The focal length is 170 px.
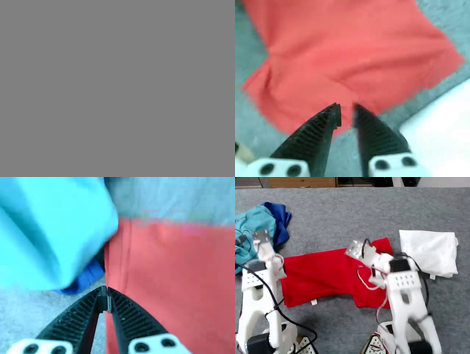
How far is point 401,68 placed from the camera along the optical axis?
0.21 meters

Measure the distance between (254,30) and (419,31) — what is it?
0.598ft

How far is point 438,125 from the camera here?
8.36 inches

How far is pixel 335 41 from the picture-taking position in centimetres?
18.5

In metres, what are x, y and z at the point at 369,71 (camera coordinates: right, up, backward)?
(0.023, 0.018, -0.202)

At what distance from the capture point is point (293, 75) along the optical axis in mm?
187

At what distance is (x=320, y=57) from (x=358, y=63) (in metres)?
0.04

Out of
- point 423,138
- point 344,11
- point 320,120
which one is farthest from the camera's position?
point 423,138

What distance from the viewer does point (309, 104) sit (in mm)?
199

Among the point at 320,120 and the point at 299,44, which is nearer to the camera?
the point at 320,120

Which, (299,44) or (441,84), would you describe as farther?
(441,84)

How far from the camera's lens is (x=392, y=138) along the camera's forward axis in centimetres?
9.4

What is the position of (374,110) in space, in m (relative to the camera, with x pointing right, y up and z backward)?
(0.032, -0.032, -0.219)

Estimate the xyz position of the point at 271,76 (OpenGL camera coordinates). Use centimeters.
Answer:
(-8.6, 1.1, -18.2)

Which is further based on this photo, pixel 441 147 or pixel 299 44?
pixel 441 147

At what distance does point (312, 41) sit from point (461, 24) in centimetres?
18.5

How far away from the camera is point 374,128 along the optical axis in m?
0.10

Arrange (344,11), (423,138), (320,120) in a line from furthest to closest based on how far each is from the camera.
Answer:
(423,138) > (344,11) > (320,120)

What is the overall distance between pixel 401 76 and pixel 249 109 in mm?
183

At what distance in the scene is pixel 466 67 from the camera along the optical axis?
9.04 inches

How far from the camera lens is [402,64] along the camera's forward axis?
0.21 metres

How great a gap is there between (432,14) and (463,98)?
11.3cm

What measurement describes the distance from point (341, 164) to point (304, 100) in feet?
0.35
